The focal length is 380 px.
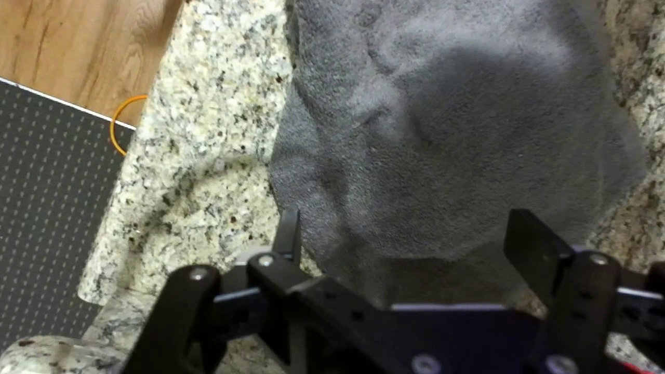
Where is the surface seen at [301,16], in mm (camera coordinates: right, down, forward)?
(-24, -125, 277)

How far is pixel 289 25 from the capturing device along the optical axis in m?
0.29

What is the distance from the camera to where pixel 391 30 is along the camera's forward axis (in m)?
0.31

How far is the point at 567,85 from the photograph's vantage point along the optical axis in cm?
31.3

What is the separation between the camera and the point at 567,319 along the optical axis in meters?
0.08

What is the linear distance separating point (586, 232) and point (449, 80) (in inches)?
8.28

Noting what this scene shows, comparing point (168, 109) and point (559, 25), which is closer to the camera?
point (168, 109)

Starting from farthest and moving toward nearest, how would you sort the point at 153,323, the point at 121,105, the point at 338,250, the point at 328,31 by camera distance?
the point at 121,105
the point at 338,250
the point at 328,31
the point at 153,323

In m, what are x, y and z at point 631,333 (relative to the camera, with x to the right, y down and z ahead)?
(0.090, 0.044, 0.115)

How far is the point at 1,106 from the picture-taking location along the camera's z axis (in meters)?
0.97

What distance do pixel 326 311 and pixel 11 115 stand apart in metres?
1.23

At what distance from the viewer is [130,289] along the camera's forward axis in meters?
0.31

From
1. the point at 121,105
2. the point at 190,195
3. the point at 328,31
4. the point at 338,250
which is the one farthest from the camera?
the point at 121,105

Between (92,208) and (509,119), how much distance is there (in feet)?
3.68

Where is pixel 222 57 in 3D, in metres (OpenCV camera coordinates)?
(-0.086, -0.099, 0.288)

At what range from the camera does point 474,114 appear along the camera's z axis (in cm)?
30.7

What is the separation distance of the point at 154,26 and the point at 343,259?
3.165 ft

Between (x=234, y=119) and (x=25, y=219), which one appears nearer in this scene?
(x=234, y=119)

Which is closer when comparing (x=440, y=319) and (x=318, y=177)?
(x=440, y=319)

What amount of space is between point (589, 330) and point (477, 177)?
0.25 meters

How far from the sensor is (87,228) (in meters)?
1.07

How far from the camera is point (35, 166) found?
1.01m

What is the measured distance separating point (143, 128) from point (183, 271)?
0.22m
